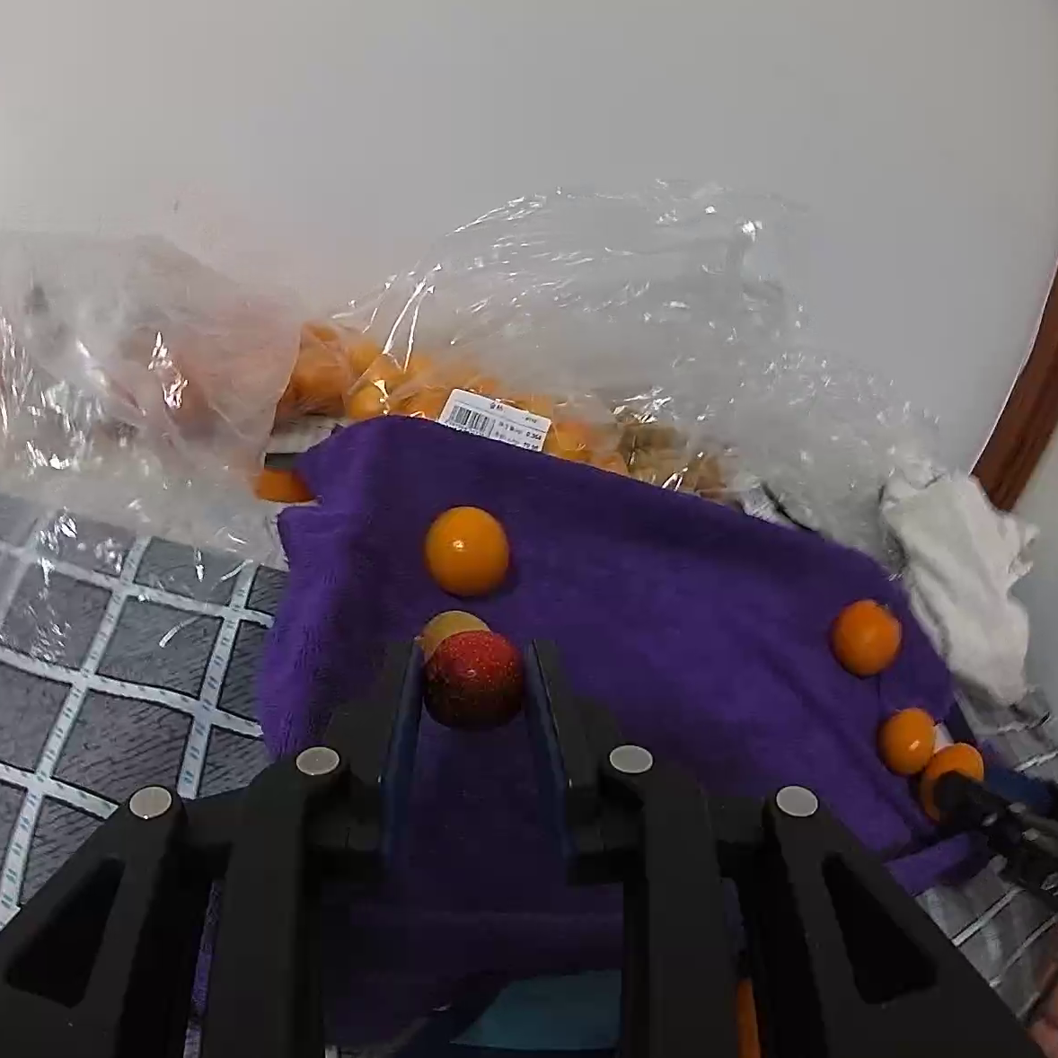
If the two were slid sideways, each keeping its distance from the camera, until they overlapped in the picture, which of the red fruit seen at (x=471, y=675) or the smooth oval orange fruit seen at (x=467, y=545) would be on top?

the red fruit

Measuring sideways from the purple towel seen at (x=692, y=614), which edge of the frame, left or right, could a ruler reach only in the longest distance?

left

